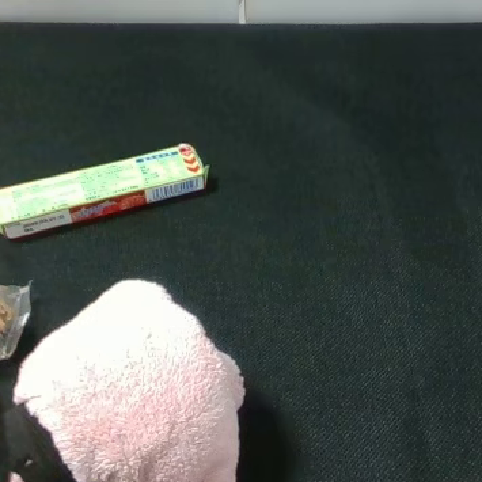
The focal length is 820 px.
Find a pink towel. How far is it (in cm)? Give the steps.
Location: (137, 397)
Edge pixels: (73, 474), (233, 361)
Apparent size = sqrt((233 - 73)^2 + (474 - 361)^2) = 196 px
True size: about 8.7 cm
Depth = focal length * true size / apparent size = 820 * 8.7 / 196 = 36.4 cm
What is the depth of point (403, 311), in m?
0.47
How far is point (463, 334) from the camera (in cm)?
46.1
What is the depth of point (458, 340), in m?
0.46
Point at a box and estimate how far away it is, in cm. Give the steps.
Location: (35, 207)
Edge pixels: (92, 167), (104, 215)
Apparent size = sqrt((104 - 92)^2 + (215 - 167)^2) = 49 px
True size: about 3.2 cm
Depth = focal length * true size / apparent size = 820 * 3.2 / 49 = 53.6 cm
